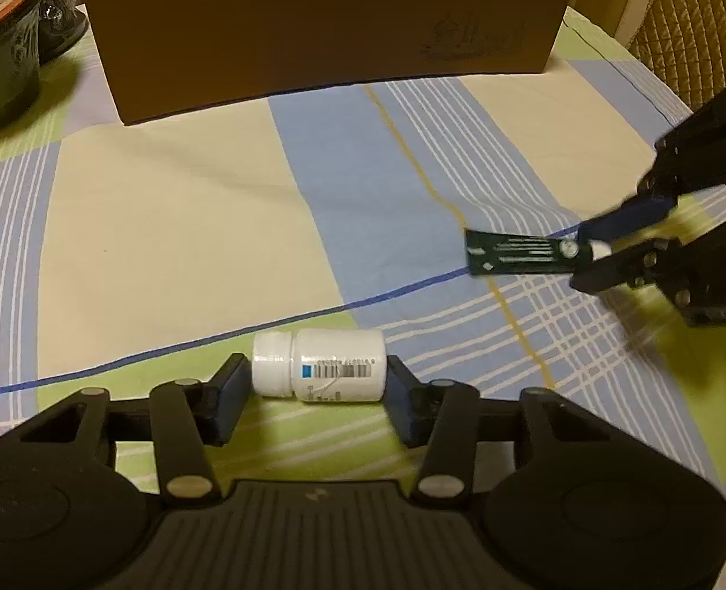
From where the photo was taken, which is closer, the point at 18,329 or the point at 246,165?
the point at 18,329

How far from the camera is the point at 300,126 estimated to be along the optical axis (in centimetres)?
24.4

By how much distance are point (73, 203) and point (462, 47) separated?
0.920ft

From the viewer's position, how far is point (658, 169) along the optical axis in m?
0.17

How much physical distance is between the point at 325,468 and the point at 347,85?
0.24 m

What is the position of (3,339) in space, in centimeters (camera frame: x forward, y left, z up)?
(15.3, 17.2, -2.6)

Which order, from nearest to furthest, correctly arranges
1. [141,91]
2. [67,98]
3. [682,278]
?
[682,278] < [141,91] < [67,98]

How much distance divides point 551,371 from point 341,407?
0.312ft

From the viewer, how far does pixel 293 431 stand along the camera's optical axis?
157 mm

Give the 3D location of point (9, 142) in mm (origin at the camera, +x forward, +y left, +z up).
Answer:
(215, 251, 106)

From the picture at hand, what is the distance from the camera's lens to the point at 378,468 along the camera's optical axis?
0.15m

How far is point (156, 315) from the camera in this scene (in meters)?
0.17

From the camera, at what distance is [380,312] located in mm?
187

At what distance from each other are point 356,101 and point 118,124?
159 millimetres

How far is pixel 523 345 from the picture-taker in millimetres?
186

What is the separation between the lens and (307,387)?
148 millimetres

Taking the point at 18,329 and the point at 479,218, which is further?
the point at 479,218

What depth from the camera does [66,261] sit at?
179 mm

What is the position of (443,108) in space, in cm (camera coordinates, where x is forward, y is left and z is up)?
(26.9, -5.7, 12.5)

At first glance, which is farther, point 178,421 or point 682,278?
point 682,278

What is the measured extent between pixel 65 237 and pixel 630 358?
299 mm

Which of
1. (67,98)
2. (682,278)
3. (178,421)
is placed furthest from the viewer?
(67,98)

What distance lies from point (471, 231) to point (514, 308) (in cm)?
4.5
